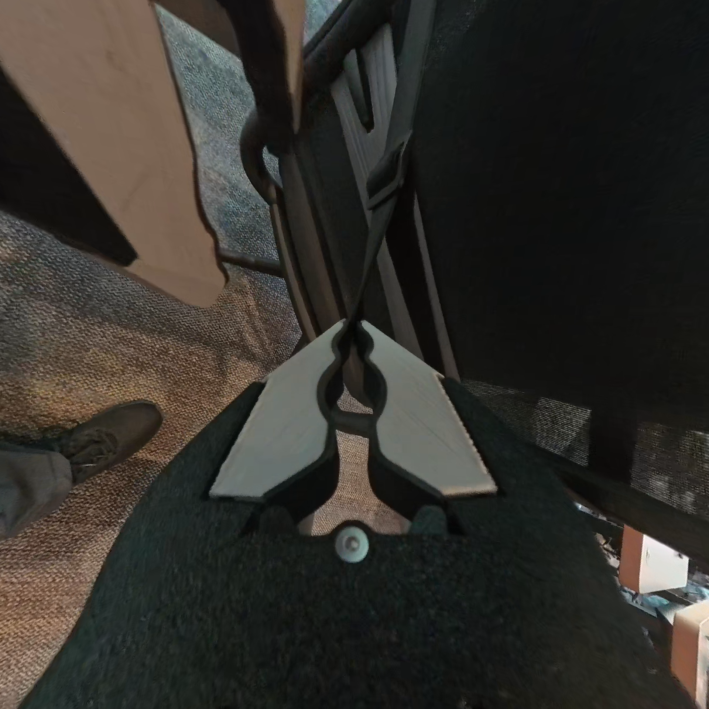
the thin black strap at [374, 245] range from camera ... 140 millimeters
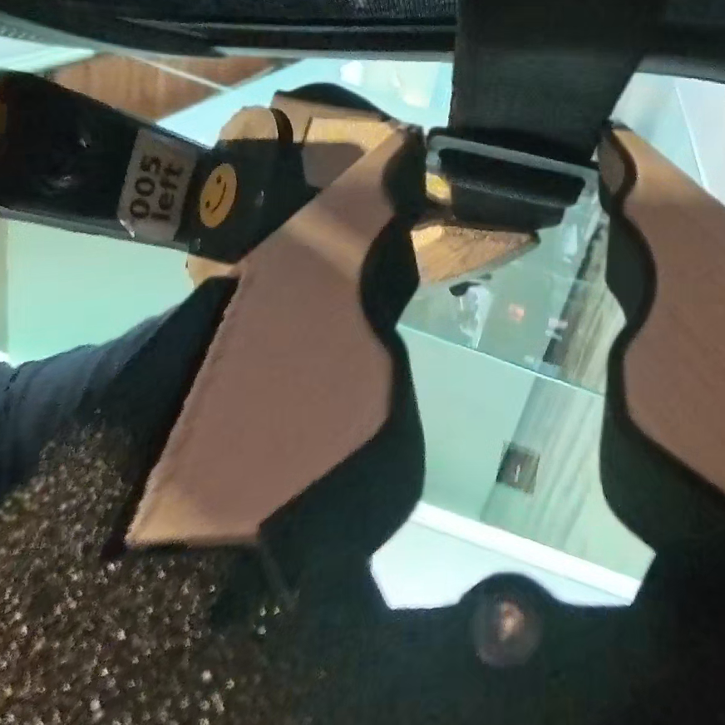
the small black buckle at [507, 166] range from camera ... 135 millimeters
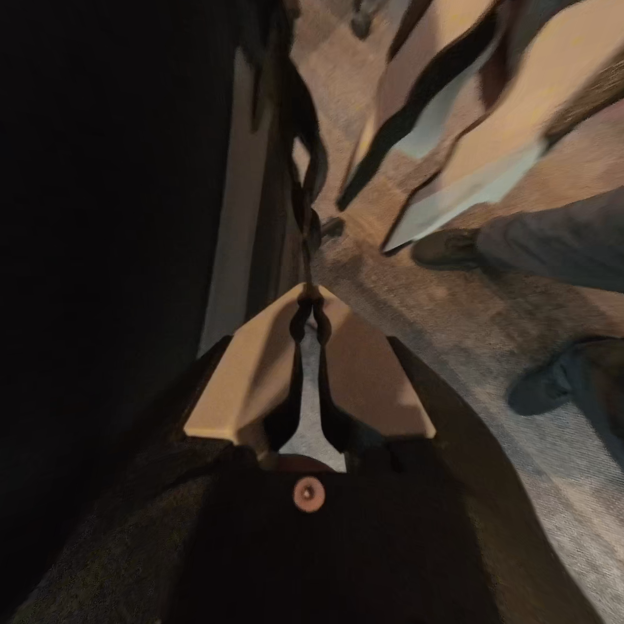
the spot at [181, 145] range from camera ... 218 millimeters
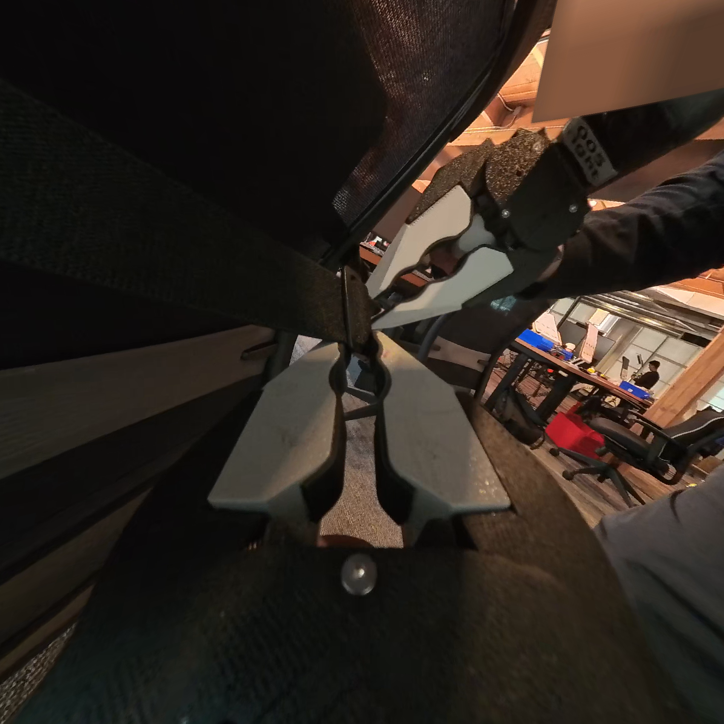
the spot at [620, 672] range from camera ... 41 millimeters
